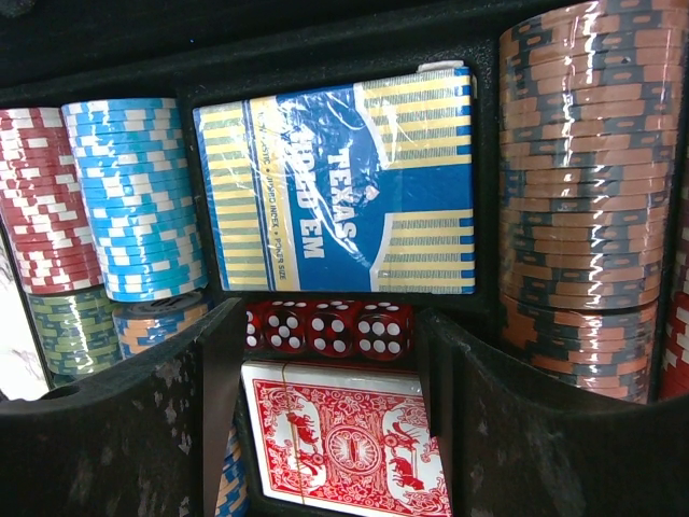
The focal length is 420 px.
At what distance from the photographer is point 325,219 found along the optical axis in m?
0.136

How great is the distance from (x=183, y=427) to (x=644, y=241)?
11.4cm

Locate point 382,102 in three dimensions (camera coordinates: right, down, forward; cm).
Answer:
(1.0, -4.5, 12.1)

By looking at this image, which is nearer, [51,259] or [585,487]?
[585,487]

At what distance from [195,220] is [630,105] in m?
0.134

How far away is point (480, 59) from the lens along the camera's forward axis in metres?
0.111

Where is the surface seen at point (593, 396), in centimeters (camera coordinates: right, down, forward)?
(4.1, 2.3, 7.0)

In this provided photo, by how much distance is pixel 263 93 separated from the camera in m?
0.133

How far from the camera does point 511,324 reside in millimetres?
116

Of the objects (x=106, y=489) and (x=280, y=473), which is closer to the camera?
(x=106, y=489)

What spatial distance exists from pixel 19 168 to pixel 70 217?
0.022m

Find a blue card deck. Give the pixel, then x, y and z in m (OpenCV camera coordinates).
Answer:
[335, 183], at (-0.004, -0.024, 0.132)

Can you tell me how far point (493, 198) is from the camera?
0.119m

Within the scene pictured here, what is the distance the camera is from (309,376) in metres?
0.159

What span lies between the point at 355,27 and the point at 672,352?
119 mm

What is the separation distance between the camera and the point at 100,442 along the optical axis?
6.4 cm

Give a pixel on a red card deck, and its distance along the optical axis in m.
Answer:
[345,442], 0.162 m

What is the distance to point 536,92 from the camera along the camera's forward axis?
0.095 metres

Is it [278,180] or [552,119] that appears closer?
[552,119]
